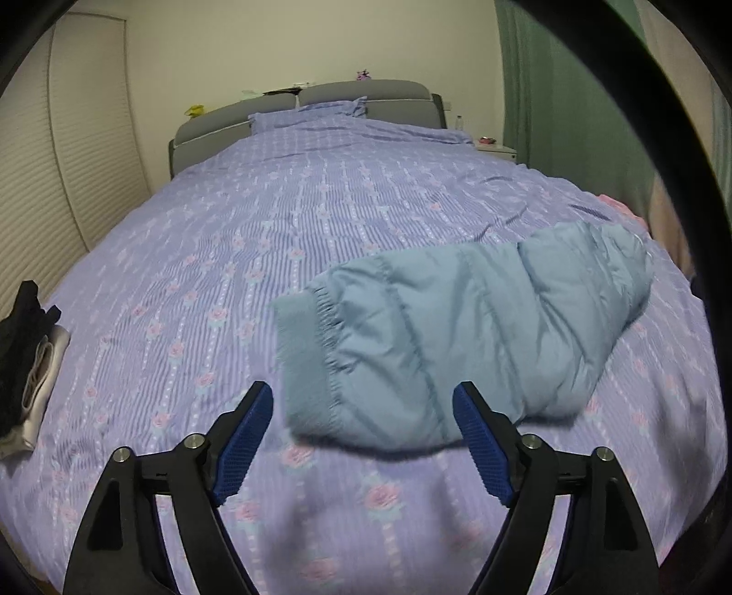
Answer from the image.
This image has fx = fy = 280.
Prompt: Pick the farther one: the purple bedspread located at [284, 220] or the point at [362, 513].
Response: The purple bedspread located at [284, 220]

Prompt: Who's closer to the camera, the point at [505, 114] or the grey headboard located at [320, 99]?
Response: The grey headboard located at [320, 99]

Prompt: Need the farther of the point at [304, 538] and the point at [249, 290] from the camera.
Response: The point at [249, 290]

Prompt: Need depth of the point at [197, 233] from the camera.
Response: Roughly 47.4 cm

Prompt: From where the camera sits, does the point at [319, 371] lie nearer than the point at [428, 132]?
Response: Yes

Prompt: How far are the purple bedspread located at [284, 220] and the grey headboard located at [320, 99] from each other?
Response: Roughly 137.3 cm

